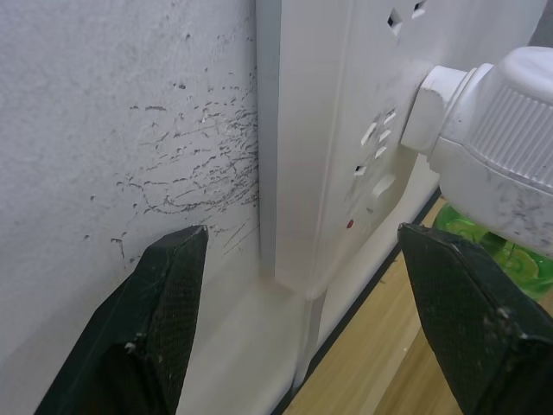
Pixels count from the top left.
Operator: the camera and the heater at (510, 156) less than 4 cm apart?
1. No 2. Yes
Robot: 1. No
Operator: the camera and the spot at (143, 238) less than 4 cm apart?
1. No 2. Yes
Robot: 1. No
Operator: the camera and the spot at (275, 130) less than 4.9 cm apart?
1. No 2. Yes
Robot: 1. No
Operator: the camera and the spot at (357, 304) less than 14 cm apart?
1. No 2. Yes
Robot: 1. No
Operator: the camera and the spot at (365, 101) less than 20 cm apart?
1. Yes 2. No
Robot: 1. Yes
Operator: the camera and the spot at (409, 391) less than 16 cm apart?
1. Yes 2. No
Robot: 2. No
